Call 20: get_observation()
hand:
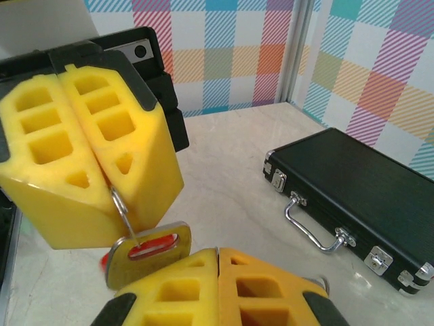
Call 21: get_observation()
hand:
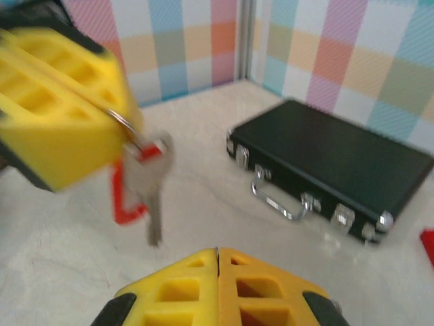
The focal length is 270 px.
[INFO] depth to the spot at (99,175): 50.1 cm
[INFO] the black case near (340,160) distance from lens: 42.3 cm
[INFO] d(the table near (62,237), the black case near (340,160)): 44.4 cm
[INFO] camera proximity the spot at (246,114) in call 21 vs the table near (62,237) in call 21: the table near (62,237) in call 21
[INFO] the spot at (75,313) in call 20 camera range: 32.1 cm
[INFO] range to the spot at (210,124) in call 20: 70.6 cm
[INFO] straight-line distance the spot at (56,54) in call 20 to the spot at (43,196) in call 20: 6.5 cm
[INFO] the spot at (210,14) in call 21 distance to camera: 72.7 cm
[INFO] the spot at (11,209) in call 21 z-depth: 43.9 cm
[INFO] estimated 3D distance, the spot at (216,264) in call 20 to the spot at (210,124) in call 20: 64.2 cm
